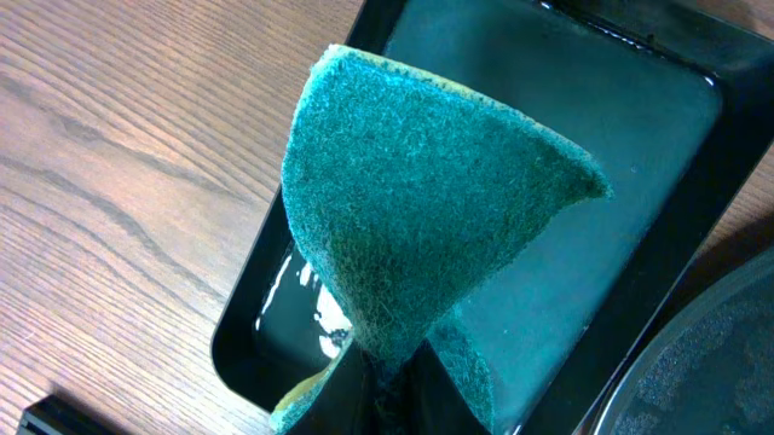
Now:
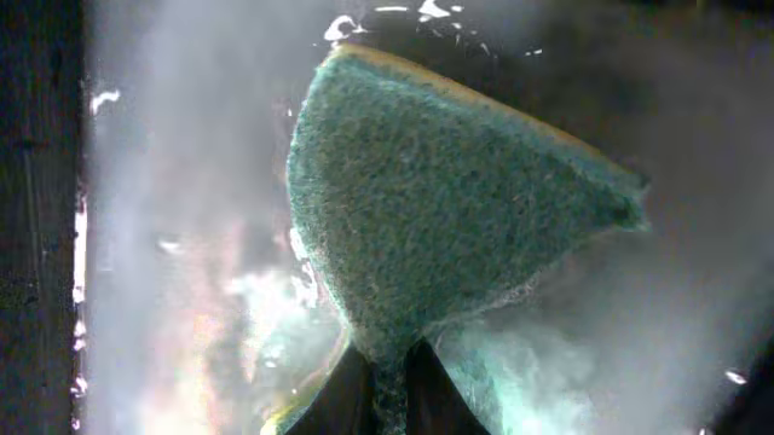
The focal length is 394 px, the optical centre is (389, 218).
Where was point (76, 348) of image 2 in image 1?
hidden
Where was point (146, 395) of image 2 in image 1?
hidden
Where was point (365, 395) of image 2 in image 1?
on the gripper
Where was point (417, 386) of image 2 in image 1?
on the gripper
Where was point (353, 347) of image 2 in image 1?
on the gripper
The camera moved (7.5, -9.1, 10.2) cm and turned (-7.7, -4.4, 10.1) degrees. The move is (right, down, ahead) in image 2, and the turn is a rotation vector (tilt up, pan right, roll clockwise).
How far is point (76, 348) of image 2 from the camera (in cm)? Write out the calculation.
Match in image 1: hidden, so can't triangulate
Depth ≈ 13.1 cm
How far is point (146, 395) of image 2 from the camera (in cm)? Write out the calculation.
Match in image 1: hidden, so can't triangulate
Depth ≈ 13.0 cm
